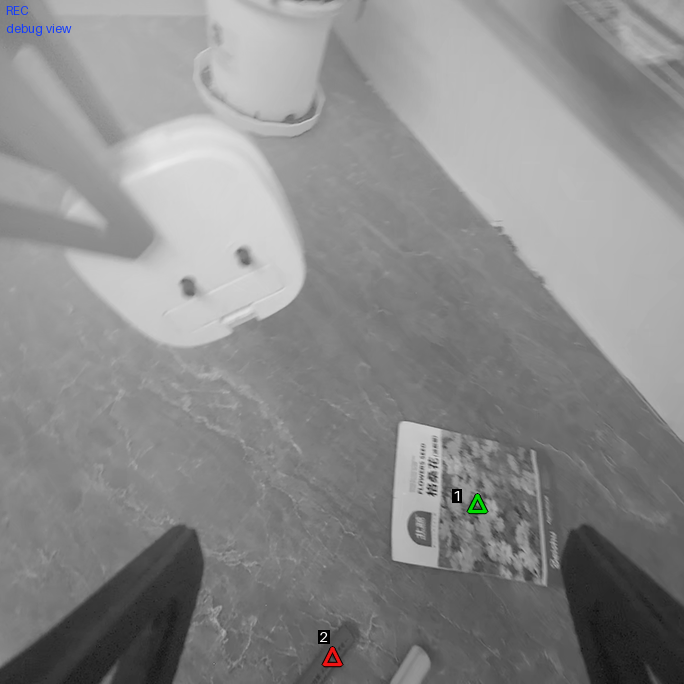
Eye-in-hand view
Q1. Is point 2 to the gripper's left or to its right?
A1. left

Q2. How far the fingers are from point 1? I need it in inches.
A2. 11.4 inches

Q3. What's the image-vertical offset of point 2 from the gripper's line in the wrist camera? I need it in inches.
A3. down: 8.5 inches

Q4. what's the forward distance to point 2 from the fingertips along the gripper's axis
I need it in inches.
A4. 3.2 inches

